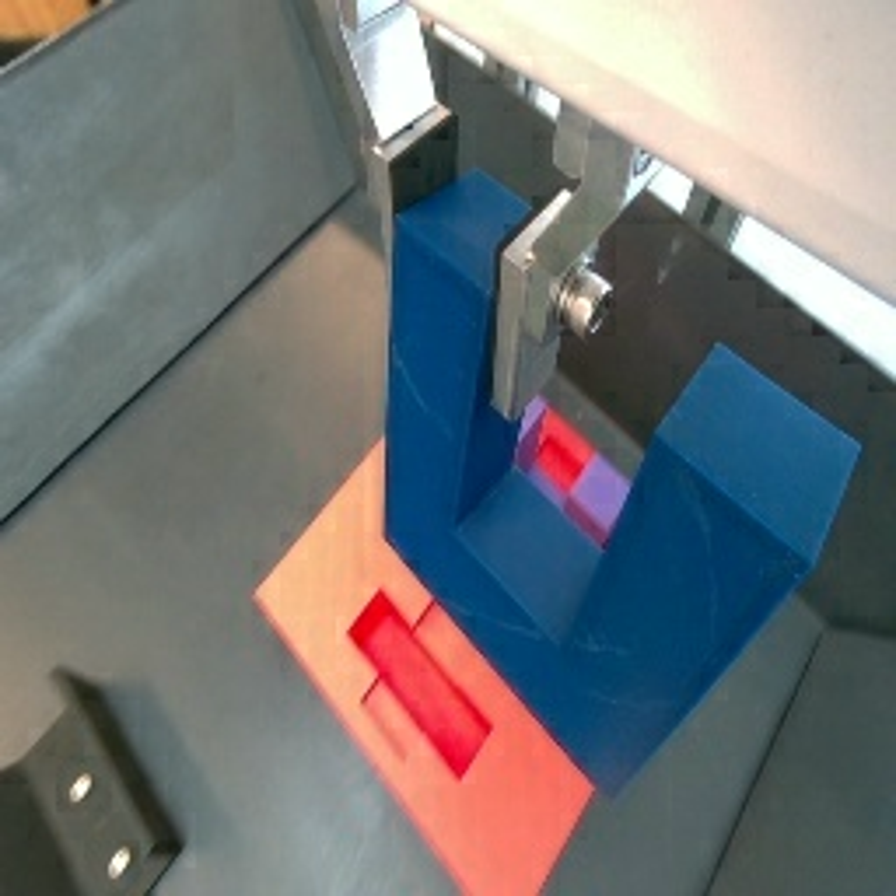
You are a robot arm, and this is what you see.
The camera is 16.7 inches above the table.
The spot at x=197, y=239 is 1.6 inches above the table.
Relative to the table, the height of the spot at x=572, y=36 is 15.0 inches.
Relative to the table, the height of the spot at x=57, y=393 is 1.2 inches.
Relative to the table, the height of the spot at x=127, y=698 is 0.0 inches.
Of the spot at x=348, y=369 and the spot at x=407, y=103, the spot at x=348, y=369 is lower.
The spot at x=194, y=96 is 3.7 inches above the table.
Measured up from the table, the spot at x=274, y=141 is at 2.1 inches.
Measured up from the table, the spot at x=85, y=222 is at 3.2 inches.
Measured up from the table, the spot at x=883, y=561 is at 2.9 inches.
